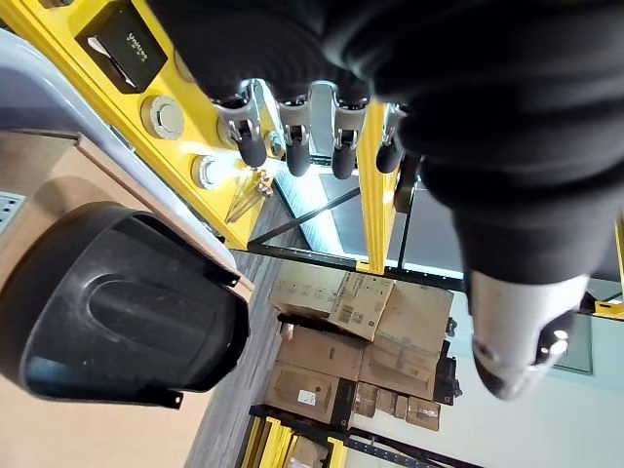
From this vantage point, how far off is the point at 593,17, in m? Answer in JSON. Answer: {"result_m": 0.066}
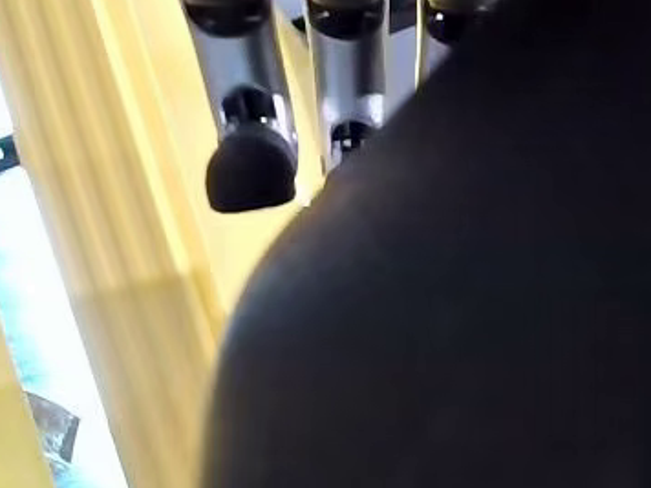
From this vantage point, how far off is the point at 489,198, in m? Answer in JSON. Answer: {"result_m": 0.069}
